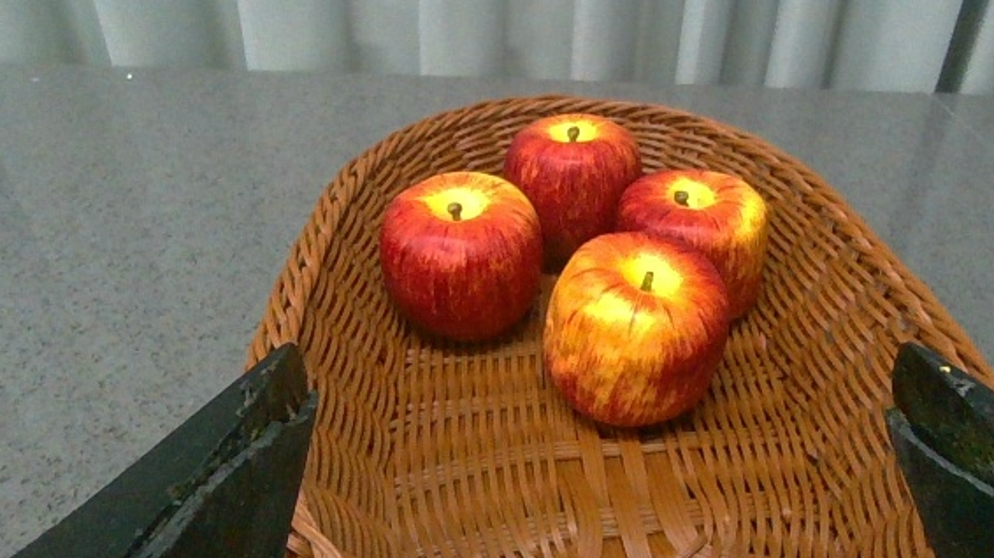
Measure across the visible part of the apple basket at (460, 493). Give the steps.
True span ≈ 23.8 cm
Edge pixels: (250, 357), (980, 357)
Span in the image = 980 - 250 = 730 px
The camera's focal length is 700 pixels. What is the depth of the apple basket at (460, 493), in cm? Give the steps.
Depth = focal length * true span / span in the image = 700 * 23.8 / 730 = 22.8 cm
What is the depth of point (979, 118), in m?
0.593
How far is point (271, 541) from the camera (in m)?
0.086
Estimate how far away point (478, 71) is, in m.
0.664
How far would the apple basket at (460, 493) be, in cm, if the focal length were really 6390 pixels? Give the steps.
Depth = focal length * true span / span in the image = 6390 * 23.8 / 730 = 208.3 cm
